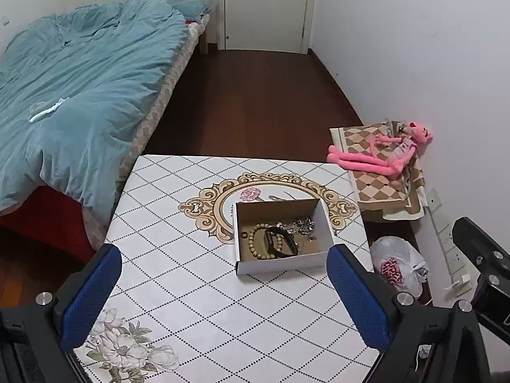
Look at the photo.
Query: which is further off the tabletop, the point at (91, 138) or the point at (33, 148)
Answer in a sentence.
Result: The point at (33, 148) is higher.
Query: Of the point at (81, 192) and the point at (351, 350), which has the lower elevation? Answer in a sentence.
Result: It's the point at (351, 350).
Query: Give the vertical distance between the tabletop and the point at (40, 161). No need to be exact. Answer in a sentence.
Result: Its height is 145 mm.
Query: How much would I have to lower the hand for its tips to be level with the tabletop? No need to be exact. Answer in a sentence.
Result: The tips are 340 mm up.
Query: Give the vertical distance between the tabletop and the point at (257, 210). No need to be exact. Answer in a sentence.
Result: It's 41 mm up.
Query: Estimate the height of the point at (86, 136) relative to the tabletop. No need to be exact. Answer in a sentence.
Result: Its height is 139 mm.
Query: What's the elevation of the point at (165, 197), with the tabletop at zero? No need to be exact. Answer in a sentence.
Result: Its height is 0 mm.
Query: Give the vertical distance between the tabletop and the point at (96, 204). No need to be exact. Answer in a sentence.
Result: Its height is 39 mm.
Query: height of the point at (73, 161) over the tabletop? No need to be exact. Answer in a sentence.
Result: It's 121 mm up.
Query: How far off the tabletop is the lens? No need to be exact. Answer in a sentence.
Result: It's 459 mm up.
